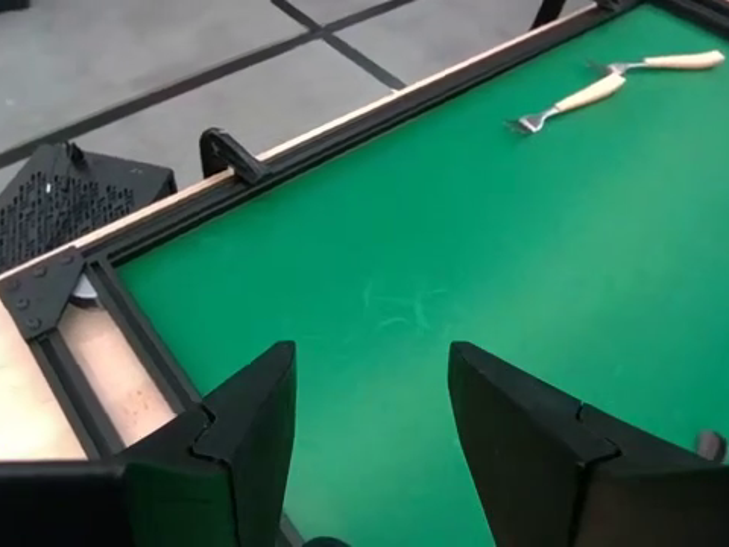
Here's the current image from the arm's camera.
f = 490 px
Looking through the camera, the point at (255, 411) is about 0.07 m away.
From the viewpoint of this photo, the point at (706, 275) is 0.46 m away.
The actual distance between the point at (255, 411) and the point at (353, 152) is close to 0.45 m.
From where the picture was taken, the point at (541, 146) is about 0.54 m away.
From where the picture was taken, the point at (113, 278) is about 0.36 m away.
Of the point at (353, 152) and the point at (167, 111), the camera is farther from the point at (167, 111).
